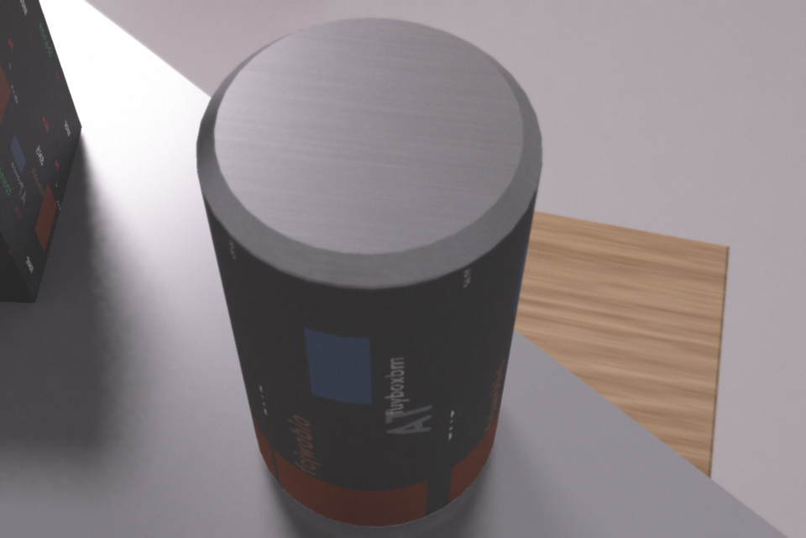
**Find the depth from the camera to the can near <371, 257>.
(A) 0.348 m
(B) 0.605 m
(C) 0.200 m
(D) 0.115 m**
(C) 0.200 m

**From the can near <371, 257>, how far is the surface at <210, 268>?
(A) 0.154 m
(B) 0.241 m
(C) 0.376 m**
(A) 0.154 m

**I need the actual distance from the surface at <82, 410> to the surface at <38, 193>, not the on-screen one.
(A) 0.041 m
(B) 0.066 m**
(B) 0.066 m

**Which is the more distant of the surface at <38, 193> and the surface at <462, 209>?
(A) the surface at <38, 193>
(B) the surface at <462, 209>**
(A) the surface at <38, 193>

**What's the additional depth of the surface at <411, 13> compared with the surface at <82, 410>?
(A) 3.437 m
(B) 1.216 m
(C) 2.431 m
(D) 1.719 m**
(D) 1.719 m

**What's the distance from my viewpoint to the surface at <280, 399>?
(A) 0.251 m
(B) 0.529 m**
(A) 0.251 m

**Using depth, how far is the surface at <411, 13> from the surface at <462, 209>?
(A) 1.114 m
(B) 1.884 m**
(B) 1.884 m

